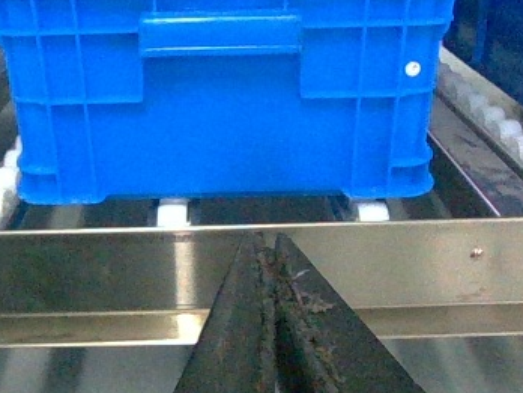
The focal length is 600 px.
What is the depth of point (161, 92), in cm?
41.6
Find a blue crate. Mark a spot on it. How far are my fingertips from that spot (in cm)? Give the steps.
Where the fingertips would meet: pixel (255, 264), depth: about 10.1 cm
Blue crate: pixel (254, 59), depth: about 40.8 cm
Ahead = object depth - fingertip depth = 40.8 - 10.1 = 30.7 cm
Right of the fingertips: about 2.7 cm
Down from the fingertips: about -6.9 cm
Total distance = sqrt(ahead^2 + right^2 + down^2) = sqrt(30.7^2 + 2.7^2 + (-6.9)^2) = 31.6 cm
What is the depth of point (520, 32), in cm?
61.5
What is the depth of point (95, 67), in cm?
40.7
